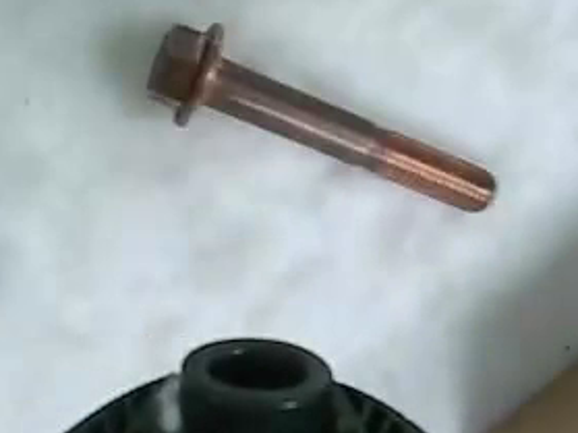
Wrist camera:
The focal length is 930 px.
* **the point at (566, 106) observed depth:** 20.1 centimeters
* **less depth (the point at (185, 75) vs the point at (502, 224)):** The point at (185, 75)
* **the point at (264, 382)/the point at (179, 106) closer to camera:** The point at (264, 382)
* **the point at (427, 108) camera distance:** 19.5 centimeters
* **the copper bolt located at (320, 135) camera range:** 18.3 centimeters
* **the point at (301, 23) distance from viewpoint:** 18.8 centimeters
